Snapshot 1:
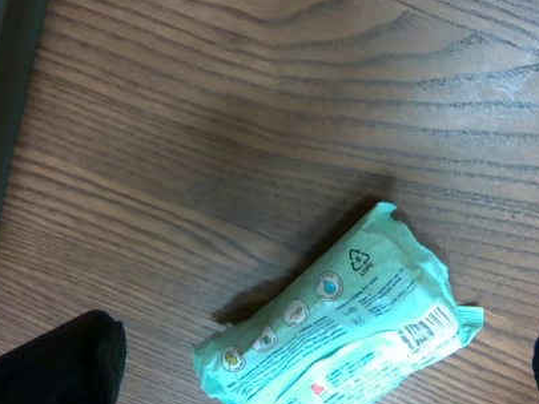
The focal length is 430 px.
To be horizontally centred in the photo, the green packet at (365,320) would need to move left.
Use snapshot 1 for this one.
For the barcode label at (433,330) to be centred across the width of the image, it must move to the left.
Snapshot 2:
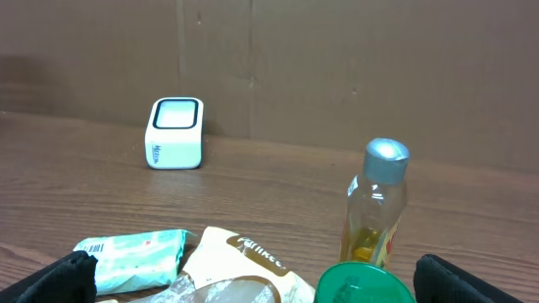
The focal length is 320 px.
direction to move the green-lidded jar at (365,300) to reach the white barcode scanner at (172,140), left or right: left
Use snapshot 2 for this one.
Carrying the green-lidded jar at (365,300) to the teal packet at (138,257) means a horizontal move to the left in the frame.
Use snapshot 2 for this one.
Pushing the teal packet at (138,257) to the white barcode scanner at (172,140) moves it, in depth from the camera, farther
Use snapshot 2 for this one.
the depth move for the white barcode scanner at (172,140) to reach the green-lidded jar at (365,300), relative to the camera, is closer
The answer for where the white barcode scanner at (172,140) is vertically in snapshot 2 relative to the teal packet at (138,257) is up.
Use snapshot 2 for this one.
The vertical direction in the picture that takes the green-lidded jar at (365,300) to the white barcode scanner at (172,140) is up.
